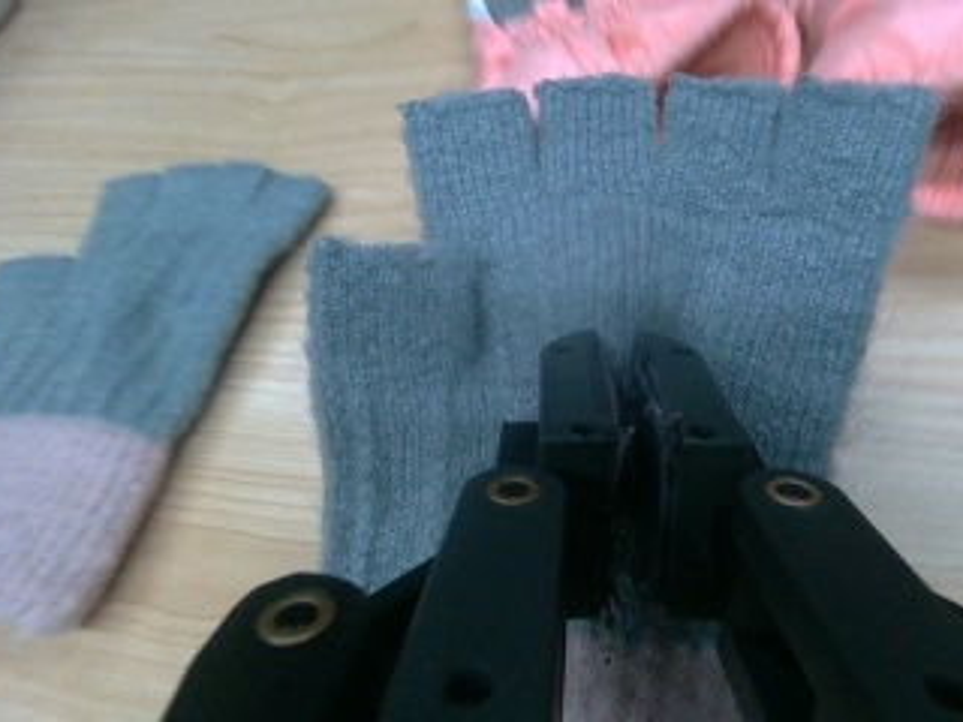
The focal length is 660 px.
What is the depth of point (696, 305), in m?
0.096
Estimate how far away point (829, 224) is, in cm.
10.1
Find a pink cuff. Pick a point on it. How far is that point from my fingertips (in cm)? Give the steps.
Where the fingertips would meet: at (601, 398), depth ≈ 11.2 cm
Pink cuff: at (34, 485), depth ≈ 16.7 cm
Ahead = object depth − fingertip depth = 16.7 − 11.2 = 5.5 cm
Right of the fingertips ≈ -14.1 cm
Down from the fingertips ≈ 2.6 cm
Straight-line distance = √(ahead² + right² + down²) = √(5.5² + (-14.1)² + 2.6²) = 15.4 cm
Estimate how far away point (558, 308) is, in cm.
9.5
